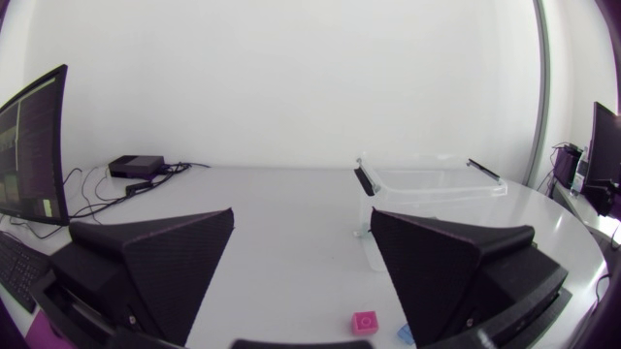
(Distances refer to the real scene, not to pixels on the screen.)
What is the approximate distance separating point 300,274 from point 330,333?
0.13 m

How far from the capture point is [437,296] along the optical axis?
53mm

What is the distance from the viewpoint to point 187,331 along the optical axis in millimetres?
58

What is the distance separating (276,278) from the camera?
331mm

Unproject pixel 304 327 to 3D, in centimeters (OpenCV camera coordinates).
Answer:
(0.4, 23.7, 24.1)

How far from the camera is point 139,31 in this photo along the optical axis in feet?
1.97

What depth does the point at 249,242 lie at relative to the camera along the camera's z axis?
41.8cm

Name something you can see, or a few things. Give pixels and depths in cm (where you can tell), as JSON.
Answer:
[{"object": "red brick", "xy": [366, 323], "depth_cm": 22.7}, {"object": "container", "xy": [427, 189]}]

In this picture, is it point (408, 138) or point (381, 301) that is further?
point (408, 138)

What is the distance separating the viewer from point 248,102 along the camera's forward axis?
726 mm

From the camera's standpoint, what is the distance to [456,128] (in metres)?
0.77

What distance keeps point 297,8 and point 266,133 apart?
1.500 ft

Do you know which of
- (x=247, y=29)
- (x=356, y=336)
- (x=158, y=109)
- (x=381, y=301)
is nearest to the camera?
(x=356, y=336)

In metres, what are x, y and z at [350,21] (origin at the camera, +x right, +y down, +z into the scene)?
(0.170, -0.469, 0.639)

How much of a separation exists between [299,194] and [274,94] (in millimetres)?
345

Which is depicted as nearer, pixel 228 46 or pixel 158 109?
pixel 228 46

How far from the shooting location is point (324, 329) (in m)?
0.24

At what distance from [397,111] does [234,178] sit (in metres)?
0.63
